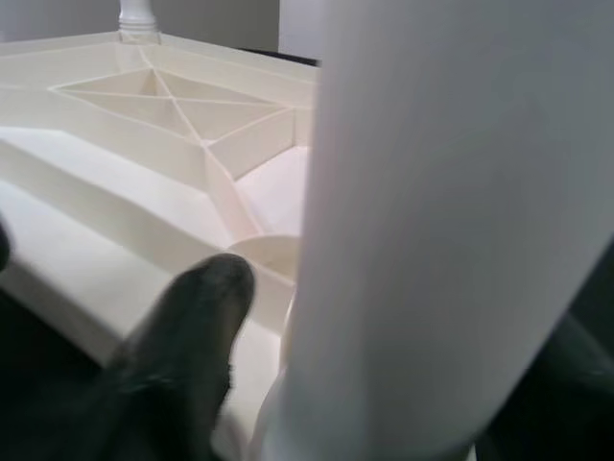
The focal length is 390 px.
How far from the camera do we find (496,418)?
62mm

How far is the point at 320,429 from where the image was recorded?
0.064m

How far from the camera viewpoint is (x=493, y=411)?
0.201 feet

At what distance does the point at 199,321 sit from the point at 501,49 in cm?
5.8

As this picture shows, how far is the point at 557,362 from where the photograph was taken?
0.058m

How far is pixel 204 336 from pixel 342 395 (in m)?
0.024

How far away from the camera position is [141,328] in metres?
0.064

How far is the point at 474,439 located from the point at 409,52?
0.196ft

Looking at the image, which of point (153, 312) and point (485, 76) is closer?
point (485, 76)

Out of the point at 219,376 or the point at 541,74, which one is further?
the point at 219,376

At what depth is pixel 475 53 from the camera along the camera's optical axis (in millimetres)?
41

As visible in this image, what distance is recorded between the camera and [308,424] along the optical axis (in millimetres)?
66

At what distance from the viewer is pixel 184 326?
0.064 meters

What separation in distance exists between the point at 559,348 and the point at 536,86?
4.1 cm

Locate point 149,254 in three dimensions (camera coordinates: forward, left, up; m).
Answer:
(0.163, 0.066, -0.013)

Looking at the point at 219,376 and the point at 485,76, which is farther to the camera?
the point at 219,376

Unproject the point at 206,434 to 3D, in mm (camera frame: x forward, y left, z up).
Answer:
(61, 16, -33)
